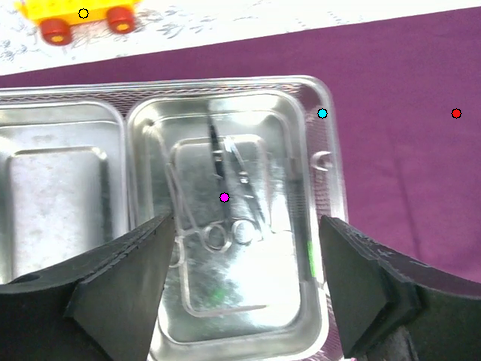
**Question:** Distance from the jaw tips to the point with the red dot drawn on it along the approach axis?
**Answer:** About 212 mm

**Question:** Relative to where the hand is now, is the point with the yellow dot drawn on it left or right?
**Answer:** Left

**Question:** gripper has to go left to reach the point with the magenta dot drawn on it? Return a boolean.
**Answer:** True

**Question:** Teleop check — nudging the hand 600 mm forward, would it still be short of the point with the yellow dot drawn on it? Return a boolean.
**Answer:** False

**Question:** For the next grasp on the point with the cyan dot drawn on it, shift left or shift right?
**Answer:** Right

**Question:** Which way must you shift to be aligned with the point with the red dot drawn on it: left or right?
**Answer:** Right

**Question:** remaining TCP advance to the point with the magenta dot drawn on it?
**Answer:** About 116 mm

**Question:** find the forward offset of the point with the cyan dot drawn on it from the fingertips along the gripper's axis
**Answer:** About 143 mm

